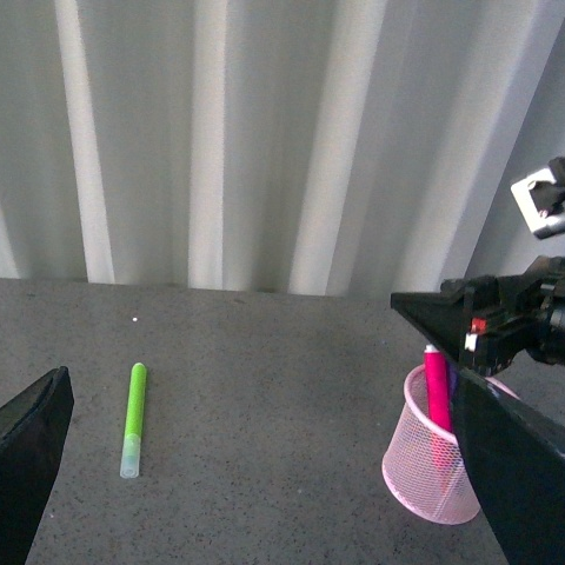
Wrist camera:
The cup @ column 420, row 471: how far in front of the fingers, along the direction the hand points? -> Estimated 166 mm.
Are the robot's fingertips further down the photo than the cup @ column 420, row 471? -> No.
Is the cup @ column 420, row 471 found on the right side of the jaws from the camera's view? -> Yes.
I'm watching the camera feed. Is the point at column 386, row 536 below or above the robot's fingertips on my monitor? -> In the picture, the point at column 386, row 536 is below the robot's fingertips.
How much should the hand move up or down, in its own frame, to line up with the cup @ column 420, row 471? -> It's 235 mm down.
